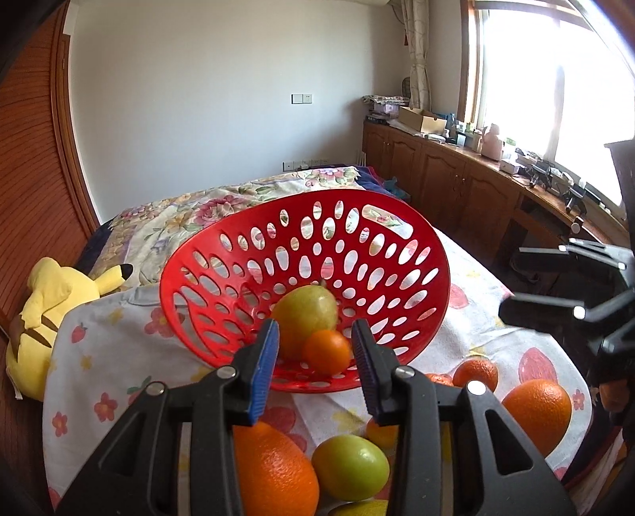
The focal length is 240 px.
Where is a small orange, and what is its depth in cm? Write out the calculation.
Pixel: (327, 351)
Edge pixels: (311, 369), (344, 336)
Apparent size = sqrt((344 - 311)**2 + (369 - 336)**2) = 47 px
True size ~ 3.1 cm
Distance from the camera = focal length * true size / apparent size = 240 * 3.1 / 47 = 15.8 cm
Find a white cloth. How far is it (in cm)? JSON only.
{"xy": [119, 357], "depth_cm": 19.7}
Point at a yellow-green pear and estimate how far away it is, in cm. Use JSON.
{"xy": [305, 314], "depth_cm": 19.2}
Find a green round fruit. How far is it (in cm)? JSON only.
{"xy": [349, 466], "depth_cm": 11.0}
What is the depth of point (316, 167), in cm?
208.9
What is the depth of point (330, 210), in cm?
29.2
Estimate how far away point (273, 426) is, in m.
0.169
